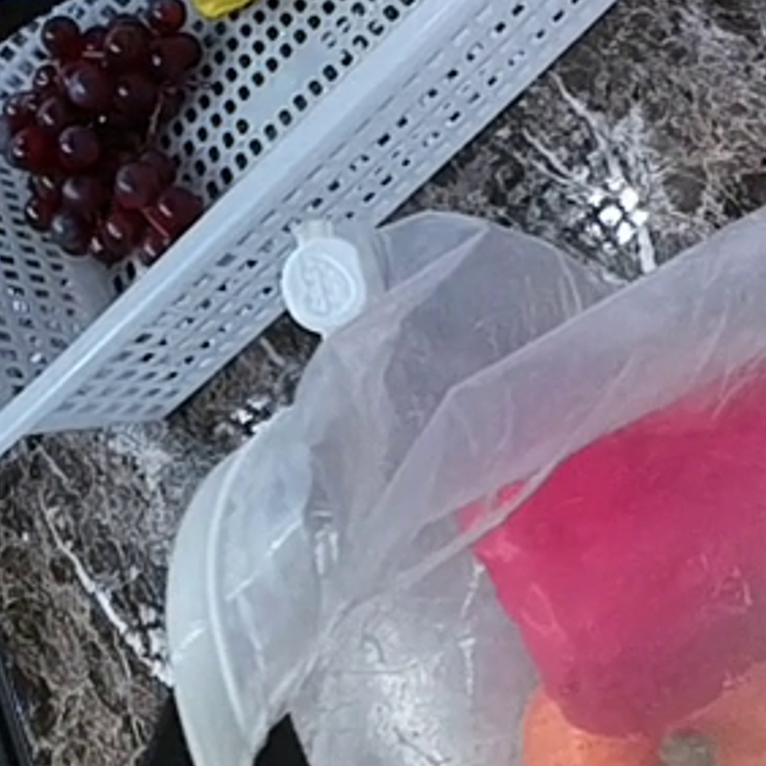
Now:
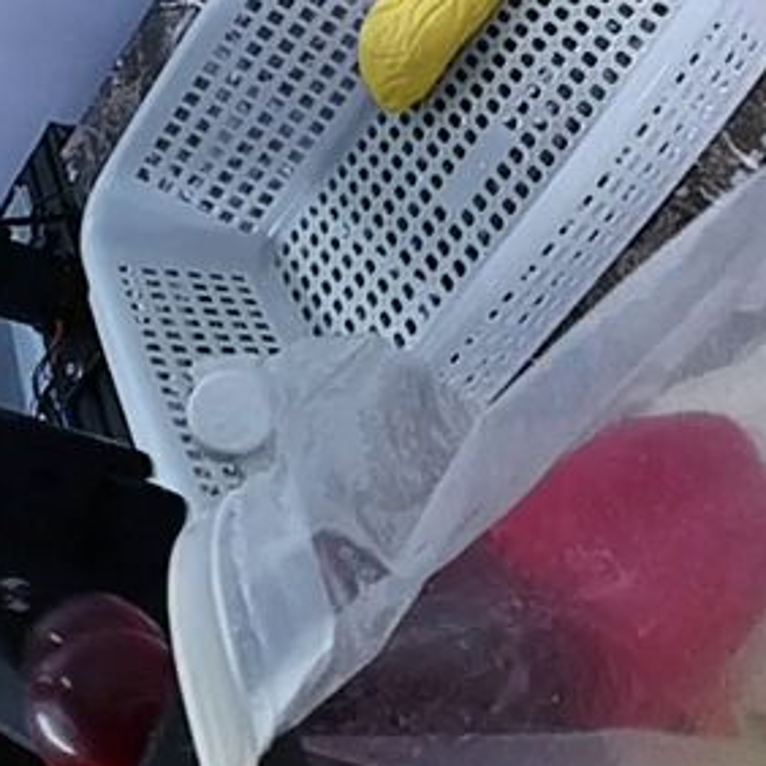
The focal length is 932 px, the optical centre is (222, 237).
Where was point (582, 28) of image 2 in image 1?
out of view
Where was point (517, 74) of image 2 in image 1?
out of view
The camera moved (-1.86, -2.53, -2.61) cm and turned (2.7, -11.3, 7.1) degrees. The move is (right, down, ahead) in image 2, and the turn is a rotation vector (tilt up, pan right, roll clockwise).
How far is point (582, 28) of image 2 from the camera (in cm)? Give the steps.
Same point in image 1: out of view, so can't triangulate
Depth ≈ 41.0 cm
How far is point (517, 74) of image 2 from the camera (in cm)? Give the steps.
Same point in image 1: out of view, so can't triangulate
Depth ≈ 43.6 cm
